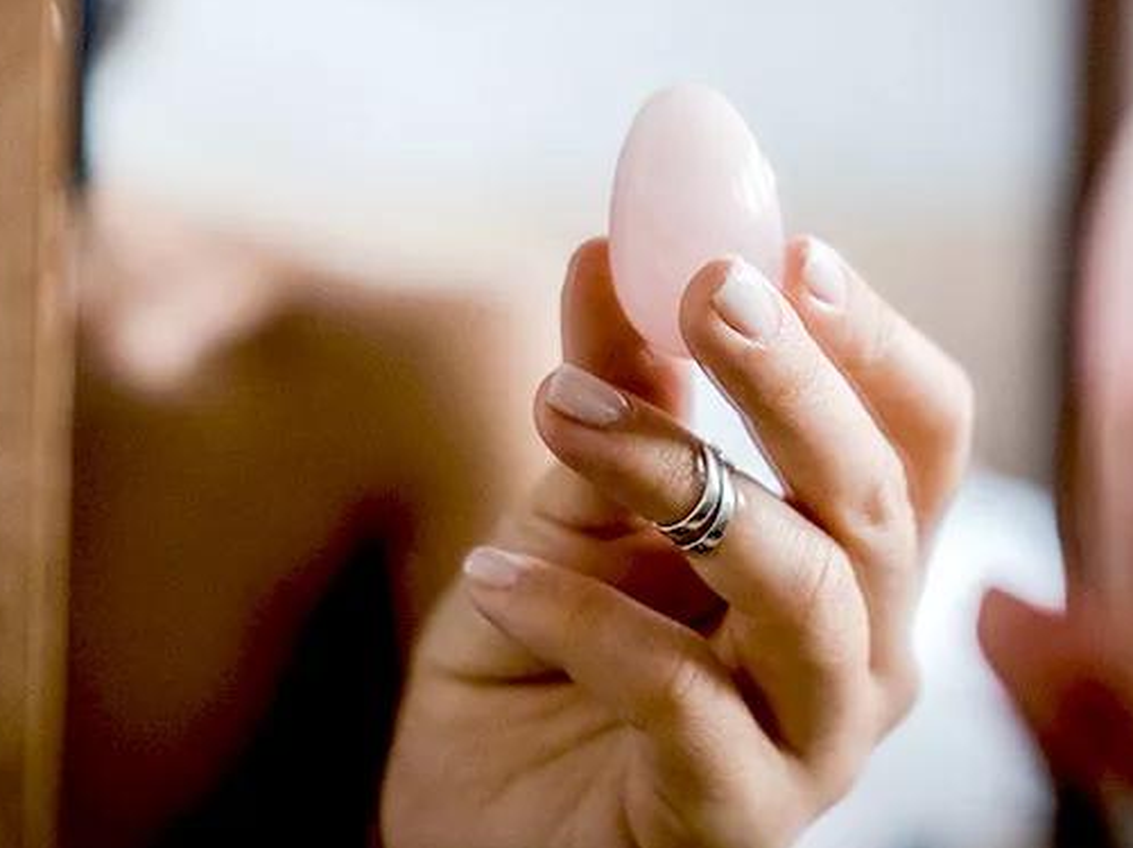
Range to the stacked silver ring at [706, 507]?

338mm

